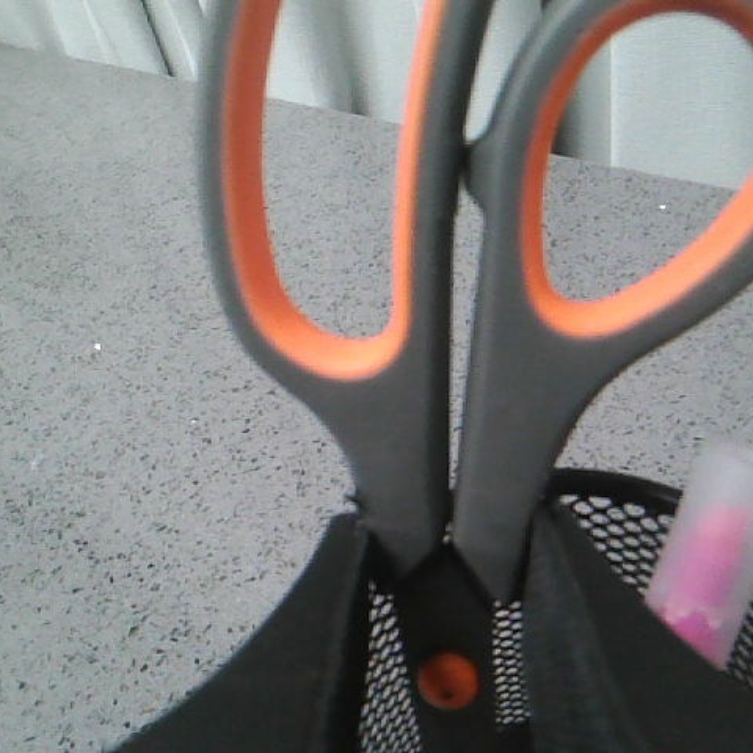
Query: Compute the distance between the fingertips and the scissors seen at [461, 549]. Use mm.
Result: 12 mm
